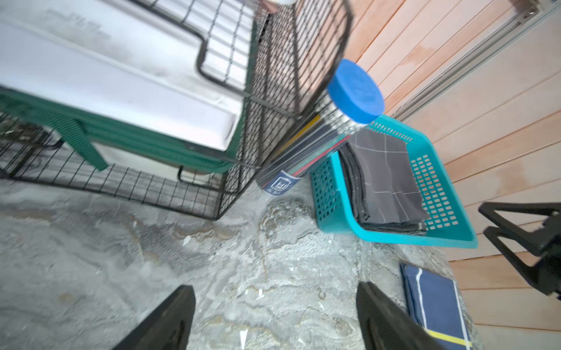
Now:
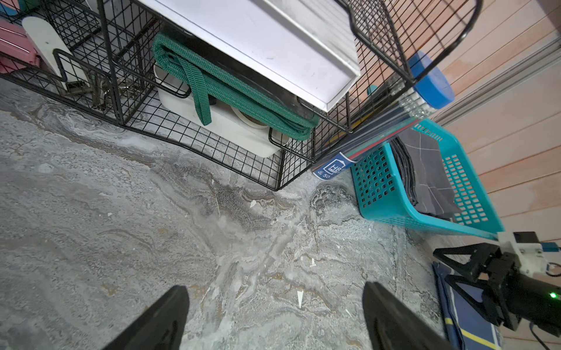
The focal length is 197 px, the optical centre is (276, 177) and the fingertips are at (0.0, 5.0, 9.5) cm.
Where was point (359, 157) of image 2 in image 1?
[304, 172]
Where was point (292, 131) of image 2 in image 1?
[207, 164]
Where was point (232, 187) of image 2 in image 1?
[160, 226]
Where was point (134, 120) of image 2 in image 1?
[27, 168]
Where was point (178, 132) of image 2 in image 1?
[84, 175]
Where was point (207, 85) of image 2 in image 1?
[87, 131]
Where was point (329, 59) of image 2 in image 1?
[196, 99]
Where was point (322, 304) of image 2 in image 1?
[270, 340]
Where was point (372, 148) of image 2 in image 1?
[314, 163]
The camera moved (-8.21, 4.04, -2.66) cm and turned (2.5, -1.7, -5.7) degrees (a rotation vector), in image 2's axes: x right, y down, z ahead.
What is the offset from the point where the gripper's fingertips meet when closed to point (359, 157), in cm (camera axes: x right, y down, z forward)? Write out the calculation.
In image 1: (304, 172)
Lens distortion: small
Corrected for the turn = (304, 172) rotated by (-2.5, 1.7, 5.7) degrees = (310, 184)
Parallax in x = 310 - 359 = -49 px
Pixels from centre = 310 - 276 = 34 px
Depth = (focal length * move right - pixels from centre * move ahead) / parallax = (197 * (-8.21) - 34 * (-2.66)) / (-49) = (-1617.37 - (-90.44)) / (-49) = -1526.93 / (-49) = 31.2 cm
Right of the camera ≈ 13.3 cm
Down from the camera ≈ -3.0 cm
Offset = (right, down, depth) - fingertips = (13.3, -3.0, 31.2) - (0.0, 5.0, 9.5) = (13.3, -8.0, 21.7) cm
Between the fingers? no
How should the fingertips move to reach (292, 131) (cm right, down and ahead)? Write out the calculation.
In image 1: (207, 164)
Lens distortion: small
Corrected for the turn = (207, 164) rotated by (-2.5, 1.7, 5.7) degrees = (215, 166)
Parallax in x = 215 - 292 = -77 px
Pixels from centre = 215 - 276 = -61 px
Depth = (focal length * move right - pixels from centre * move ahead) / parallax = (197 * (-8.21) - (-61) * (-2.66)) / (-77) = (-1617.37 - 162.26) / (-77) = -1779.63 / (-77) = 23.1 cm
Right of the camera ≈ 1.8 cm
Down from the camera ≈ -5.1 cm
Offset = (right, down, depth) - fingertips = (1.8, -5.1, 23.1) - (0.0, 5.0, 9.5) = (1.8, -10.1, 13.6) cm
Between the fingers? no
